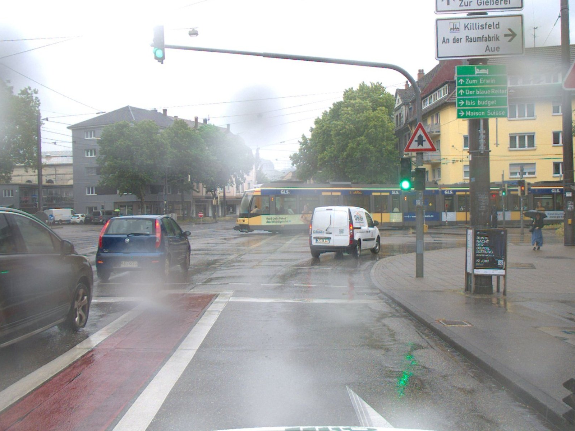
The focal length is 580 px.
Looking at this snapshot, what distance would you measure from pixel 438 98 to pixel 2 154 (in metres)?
74.2

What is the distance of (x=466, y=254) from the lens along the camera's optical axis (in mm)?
11627

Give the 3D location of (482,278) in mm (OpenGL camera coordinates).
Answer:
(3919, -1198, -11578)

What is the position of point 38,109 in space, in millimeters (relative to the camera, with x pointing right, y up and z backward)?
(-32960, 13410, -77605)

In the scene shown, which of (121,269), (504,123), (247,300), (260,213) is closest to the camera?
(247,300)

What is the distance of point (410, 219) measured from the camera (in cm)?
4398

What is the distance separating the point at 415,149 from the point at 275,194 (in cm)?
2483

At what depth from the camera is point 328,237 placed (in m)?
20.2

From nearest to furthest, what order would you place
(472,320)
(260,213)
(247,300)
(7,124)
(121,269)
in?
(472,320), (247,300), (121,269), (260,213), (7,124)

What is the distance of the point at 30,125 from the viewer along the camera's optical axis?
74.5 meters

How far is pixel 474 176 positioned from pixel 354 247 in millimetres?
8447

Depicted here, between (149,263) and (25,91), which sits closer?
(149,263)

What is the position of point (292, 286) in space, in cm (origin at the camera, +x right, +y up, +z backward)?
(12, -149, -1278)

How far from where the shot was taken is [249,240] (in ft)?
127

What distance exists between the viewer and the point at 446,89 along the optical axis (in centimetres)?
1165

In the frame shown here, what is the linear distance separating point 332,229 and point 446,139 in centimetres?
871

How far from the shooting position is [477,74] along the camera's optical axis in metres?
11.4

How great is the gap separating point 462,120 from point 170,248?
6.88 meters

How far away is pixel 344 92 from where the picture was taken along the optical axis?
1200cm

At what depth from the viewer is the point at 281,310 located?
948 cm

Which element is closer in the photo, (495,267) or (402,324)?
(402,324)

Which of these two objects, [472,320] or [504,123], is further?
[504,123]

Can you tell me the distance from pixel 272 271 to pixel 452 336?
8820 millimetres
